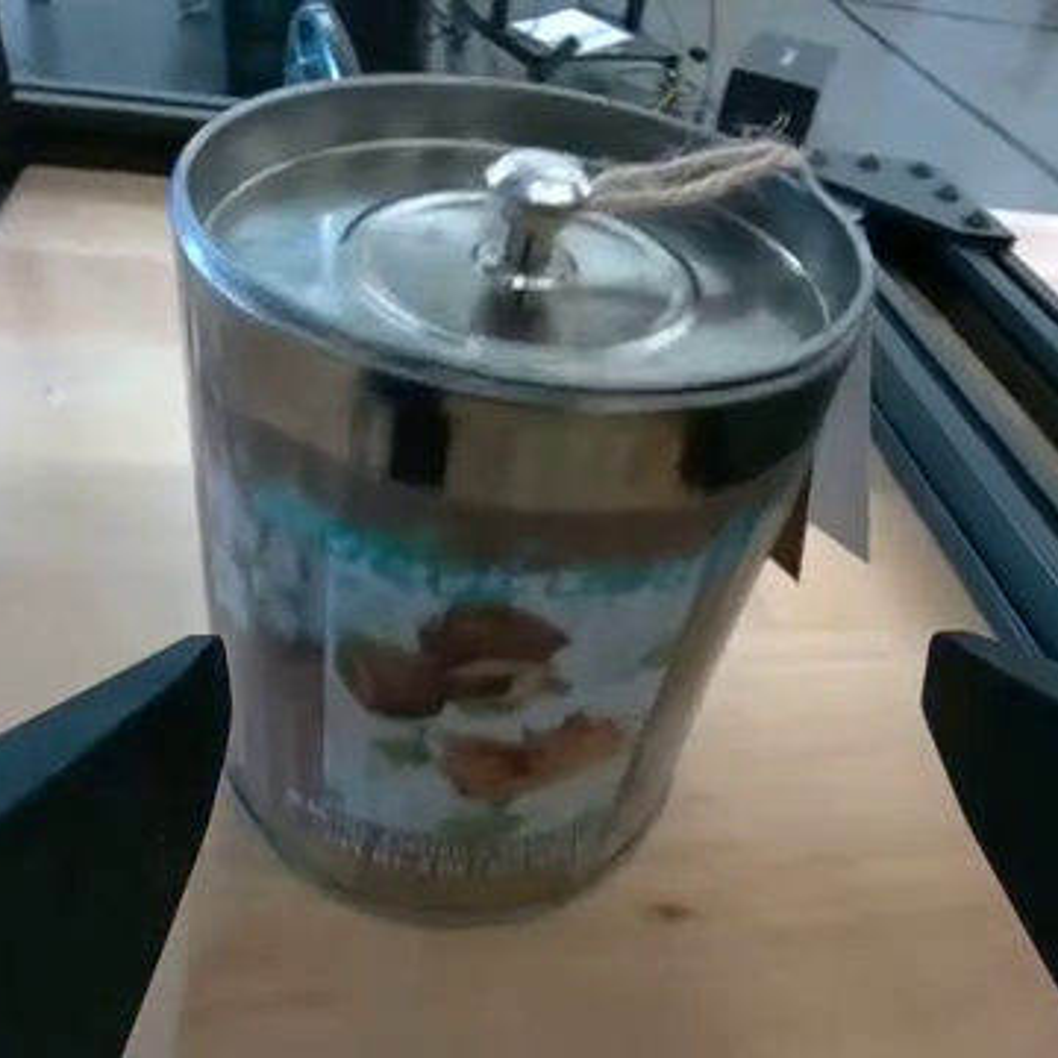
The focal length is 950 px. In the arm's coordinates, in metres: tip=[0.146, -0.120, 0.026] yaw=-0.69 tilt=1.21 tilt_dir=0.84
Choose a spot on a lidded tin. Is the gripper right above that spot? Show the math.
Lidded tin: at (521, 483)
Spot straight below the gripper: (603, 686)
Error right in the picture ≈ -0.014 m
Error up in the picture ≈ -0.004 m
Picture right, in the arm's axes = (cos(yaw), sin(yaw)) = (cos(-0.69), sin(-0.69)) = (0.771, -0.637)
Picture up, in the arm's axes = (-sin(yaw), cos(yaw)) = (0.637, 0.771)
Move = error right × picture right + error up × picture up = -0.014 × (0.771, -0.637) + (-0.004) × (0.637, 0.771) = (-0.013, 0.006) m
New position = tip + move = (0.146, -0.120) + (-0.013, 0.006) = (0.133, -0.114) m
Length of the move = √((-0.013)² + 0.006²) = 0.014 m
Lined up (within 0.02 m)? 0.014 < 0.02, so yes
